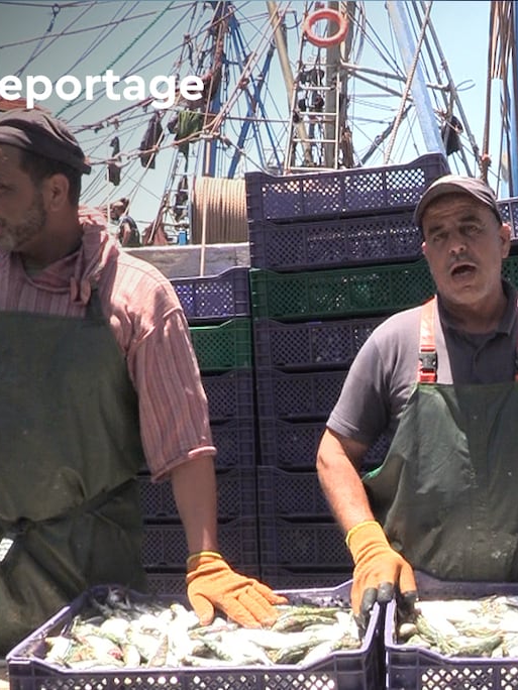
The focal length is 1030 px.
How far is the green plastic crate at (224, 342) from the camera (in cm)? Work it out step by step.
Opposite edges: (194, 349), (252, 338)
True size ≈ 25.7 cm
Apparent size = √((252 - 194)² + (349 - 338)²) = 59 px
Depth = focal length · true size / apparent size = 1030 · 25.7 / 59 = 448.7 cm
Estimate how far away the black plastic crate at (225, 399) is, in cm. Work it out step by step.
Opposite edges: (228, 370), (228, 421)
True size ≈ 21.7 cm
Apparent size = 421 - 370 = 51 px
Depth = focal length · true size / apparent size = 1030 · 21.7 / 51 = 438.3 cm
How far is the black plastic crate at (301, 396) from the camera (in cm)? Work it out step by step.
Opposite edges: (256, 393), (340, 393)
True size ≈ 35.5 cm
Apparent size = 340 - 256 = 84 px
Depth = focal length · true size / apparent size = 1030 · 35.5 / 84 = 435.3 cm
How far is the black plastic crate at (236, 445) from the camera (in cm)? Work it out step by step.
Opposite edges: (234, 419), (234, 469)
True size ≈ 21.2 cm
Apparent size = 469 - 419 = 50 px
Depth = focal length · true size / apparent size = 1030 · 21.2 / 50 = 436.7 cm
